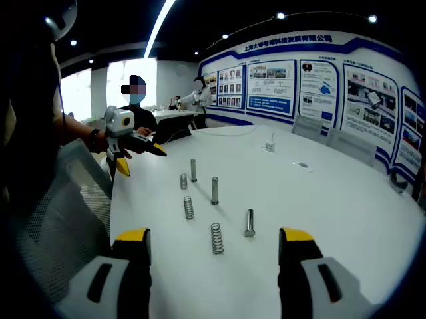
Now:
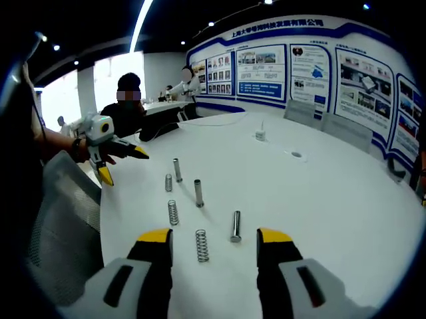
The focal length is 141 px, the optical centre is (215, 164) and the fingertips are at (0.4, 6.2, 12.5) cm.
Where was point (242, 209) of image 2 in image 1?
[254, 208]
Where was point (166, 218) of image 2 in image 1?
[181, 213]
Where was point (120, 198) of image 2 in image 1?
[133, 191]
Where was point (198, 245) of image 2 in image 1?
[212, 238]
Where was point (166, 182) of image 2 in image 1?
[181, 181]
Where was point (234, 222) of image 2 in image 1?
[247, 219]
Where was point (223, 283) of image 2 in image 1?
[237, 274]
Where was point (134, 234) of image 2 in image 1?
[145, 225]
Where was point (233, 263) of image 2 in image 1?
[247, 256]
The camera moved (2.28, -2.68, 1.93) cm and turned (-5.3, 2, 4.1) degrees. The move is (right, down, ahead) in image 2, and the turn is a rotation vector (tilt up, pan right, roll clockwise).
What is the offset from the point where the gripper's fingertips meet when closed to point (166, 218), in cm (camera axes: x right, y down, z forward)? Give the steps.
Same point in image 1: (181, 213)
Lens distortion: too large to triangulate
Depth ≈ 23.2 cm
Right of the camera ≈ -9.0 cm
Down from the camera ≈ 10.0 cm
Offset = (right, down, depth) - fingertips = (-9.0, 10.0, 23.2) - (0.4, 6.2, 12.5) = (-9.4, 3.8, 10.7) cm
Between the fingers? no
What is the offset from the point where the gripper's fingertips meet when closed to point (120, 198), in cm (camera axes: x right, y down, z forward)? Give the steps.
Same point in image 1: (133, 191)
Lens distortion: too large to triangulate
Depth ≈ 26.9 cm
Right of the camera ≈ -22.2 cm
Down from the camera ≈ 8.1 cm
Offset = (right, down, depth) - fingertips = (-22.2, 8.1, 26.9) - (0.4, 6.2, 12.5) = (-22.6, 1.9, 14.4) cm
Between the fingers? no
